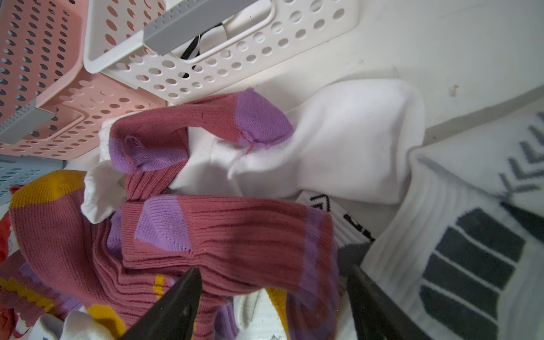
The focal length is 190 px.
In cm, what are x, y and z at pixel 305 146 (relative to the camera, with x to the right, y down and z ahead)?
(2.4, -1.6, 14.5)

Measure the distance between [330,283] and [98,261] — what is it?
0.22 metres

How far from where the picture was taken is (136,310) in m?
0.17

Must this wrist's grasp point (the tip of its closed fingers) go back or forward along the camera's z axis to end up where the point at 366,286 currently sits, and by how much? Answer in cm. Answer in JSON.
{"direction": "back", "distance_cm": 1.9}

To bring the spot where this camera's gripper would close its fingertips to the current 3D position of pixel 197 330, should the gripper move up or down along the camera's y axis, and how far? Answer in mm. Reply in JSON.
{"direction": "down", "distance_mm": 46}

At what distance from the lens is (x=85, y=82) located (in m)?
0.16

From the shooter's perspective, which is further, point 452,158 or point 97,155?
point 97,155

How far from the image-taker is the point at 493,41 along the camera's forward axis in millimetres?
122

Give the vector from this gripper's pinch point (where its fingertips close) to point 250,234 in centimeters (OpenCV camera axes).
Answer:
(-1.4, -1.5, 1.5)

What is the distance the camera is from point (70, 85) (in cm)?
15.4

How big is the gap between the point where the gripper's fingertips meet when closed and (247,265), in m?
0.02

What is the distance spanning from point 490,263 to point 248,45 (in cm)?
18.9

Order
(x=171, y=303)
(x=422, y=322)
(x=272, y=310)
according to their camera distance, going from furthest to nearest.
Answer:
(x=272, y=310) → (x=422, y=322) → (x=171, y=303)

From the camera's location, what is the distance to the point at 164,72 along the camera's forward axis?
159 mm

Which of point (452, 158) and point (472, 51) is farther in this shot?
point (472, 51)

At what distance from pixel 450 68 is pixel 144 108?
27.6 cm

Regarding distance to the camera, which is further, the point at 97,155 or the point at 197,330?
the point at 97,155

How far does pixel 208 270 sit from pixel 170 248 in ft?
0.12

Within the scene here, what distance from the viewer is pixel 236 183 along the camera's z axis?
15.1 centimetres

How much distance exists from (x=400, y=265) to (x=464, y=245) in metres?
0.03

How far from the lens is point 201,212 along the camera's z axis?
0.13 meters

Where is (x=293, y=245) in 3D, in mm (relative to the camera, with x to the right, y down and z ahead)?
(11, 39, 103)

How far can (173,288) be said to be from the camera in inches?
3.12

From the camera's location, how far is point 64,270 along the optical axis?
0.576 feet

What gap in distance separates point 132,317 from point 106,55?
20.6cm

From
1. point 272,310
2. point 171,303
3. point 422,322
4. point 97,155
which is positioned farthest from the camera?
point 97,155

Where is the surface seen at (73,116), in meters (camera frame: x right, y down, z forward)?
(-0.203, -0.048, 0.194)
